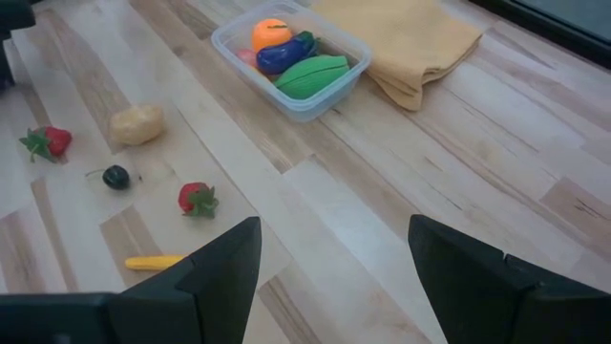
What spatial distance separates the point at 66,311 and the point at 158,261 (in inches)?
10.82

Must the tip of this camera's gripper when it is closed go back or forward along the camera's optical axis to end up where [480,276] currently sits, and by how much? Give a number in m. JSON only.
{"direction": "back", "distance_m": 0.041}

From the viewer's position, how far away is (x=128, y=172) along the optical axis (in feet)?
1.121

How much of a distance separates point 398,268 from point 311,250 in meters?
0.079

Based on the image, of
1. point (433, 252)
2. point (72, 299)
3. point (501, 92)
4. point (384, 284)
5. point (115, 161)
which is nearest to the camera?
point (72, 299)

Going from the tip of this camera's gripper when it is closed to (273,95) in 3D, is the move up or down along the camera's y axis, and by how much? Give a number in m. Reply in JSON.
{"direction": "up", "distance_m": 0.101}

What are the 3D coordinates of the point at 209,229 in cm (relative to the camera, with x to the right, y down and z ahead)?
(-9.5, 5.4, 30.3)

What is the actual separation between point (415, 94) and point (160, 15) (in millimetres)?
417

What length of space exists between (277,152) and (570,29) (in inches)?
16.47

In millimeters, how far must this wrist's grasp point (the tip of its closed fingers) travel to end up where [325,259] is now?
184

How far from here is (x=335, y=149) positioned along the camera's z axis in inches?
13.57

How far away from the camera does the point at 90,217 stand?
0.316 meters

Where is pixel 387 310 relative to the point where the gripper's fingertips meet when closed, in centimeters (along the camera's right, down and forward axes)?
(5.7, 9.5, 15.0)

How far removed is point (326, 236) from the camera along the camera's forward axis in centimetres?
29.5

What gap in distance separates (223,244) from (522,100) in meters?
0.415

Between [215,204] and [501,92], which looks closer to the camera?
[215,204]

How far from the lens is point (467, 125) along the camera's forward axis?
0.353m

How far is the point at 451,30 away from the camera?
416 millimetres

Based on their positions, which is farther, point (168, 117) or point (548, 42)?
point (548, 42)

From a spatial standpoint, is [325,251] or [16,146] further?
[16,146]

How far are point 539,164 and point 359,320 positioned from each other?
24.9 cm

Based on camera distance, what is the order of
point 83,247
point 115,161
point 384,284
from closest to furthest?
point 384,284
point 83,247
point 115,161

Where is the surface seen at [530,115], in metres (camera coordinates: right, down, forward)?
(0.260, -0.069, 0.357)

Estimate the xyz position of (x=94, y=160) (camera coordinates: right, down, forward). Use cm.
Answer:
(-24.4, -1.7, 35.3)

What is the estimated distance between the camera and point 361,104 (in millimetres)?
377

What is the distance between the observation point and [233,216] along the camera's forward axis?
0.310m

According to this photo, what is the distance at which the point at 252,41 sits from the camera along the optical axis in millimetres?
398
